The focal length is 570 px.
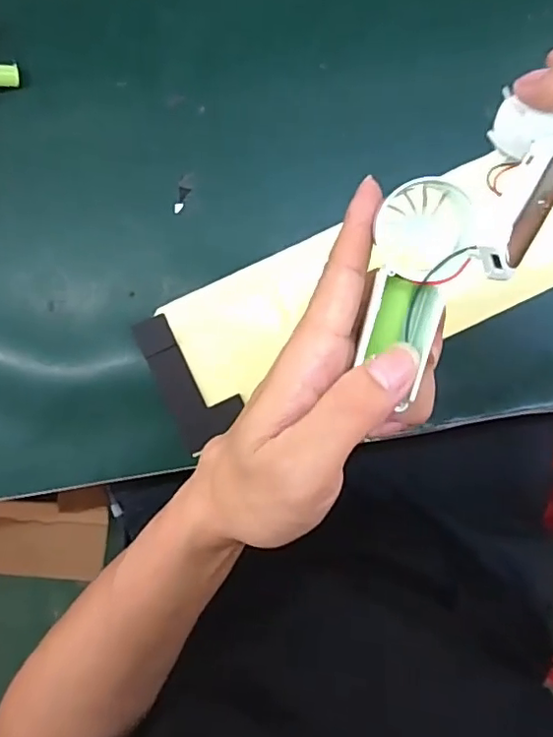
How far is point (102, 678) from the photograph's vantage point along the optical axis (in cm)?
32.3

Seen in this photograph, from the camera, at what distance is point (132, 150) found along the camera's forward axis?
411 mm

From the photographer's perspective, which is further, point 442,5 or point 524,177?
point 442,5

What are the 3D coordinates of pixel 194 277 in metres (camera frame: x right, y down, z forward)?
(-0.062, -0.068, 0.418)

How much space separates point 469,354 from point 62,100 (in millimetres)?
352

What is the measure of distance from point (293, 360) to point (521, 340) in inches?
9.41

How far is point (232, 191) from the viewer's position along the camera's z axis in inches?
16.30

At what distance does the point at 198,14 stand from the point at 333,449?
366 mm

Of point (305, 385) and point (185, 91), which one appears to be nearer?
point (305, 385)

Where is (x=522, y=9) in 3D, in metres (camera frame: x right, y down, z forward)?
(0.176, -0.259, 0.402)

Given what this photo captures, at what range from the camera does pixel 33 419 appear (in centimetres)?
41.3

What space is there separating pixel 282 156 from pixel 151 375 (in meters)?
0.187

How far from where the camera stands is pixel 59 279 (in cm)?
41.5

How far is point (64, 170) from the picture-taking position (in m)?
0.411

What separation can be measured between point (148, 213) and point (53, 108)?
0.107m

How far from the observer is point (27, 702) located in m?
0.341

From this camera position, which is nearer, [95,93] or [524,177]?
[524,177]

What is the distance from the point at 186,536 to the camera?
0.270 metres

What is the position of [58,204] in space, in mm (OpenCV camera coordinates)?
(-164, -124, 412)

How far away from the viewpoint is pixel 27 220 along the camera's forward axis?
1.357 ft

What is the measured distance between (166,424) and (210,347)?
6.3cm
